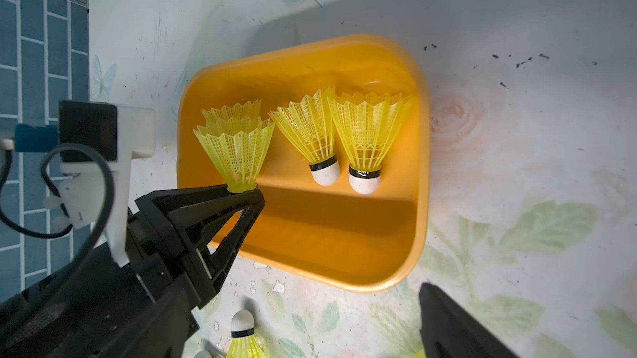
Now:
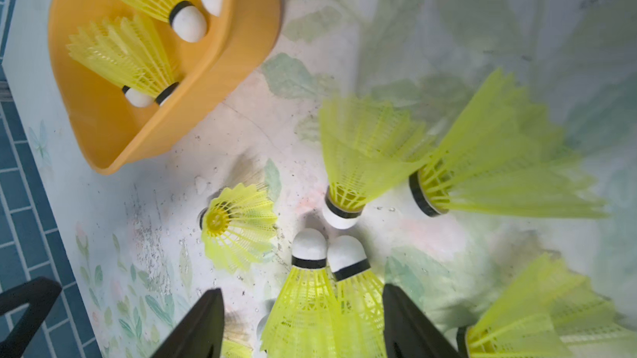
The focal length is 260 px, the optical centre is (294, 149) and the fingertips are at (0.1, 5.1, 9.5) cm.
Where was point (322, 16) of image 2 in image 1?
[442, 259]
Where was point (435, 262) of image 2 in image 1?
out of view
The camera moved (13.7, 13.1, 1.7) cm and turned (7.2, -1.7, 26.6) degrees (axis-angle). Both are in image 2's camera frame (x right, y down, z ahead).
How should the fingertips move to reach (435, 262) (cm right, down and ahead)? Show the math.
Same point in image 1: out of view, so can't triangulate
Depth ~ 16.5 cm
Right of the camera ~ 9.0 cm
Down from the camera ~ 6.6 cm
Offset = (right, down, depth) - fingertips = (9.0, 6.6, 16.5) - (0.1, 5.1, 9.5) = (8.9, 1.5, 7.0) cm
Would closing now pinch that exact spot? no
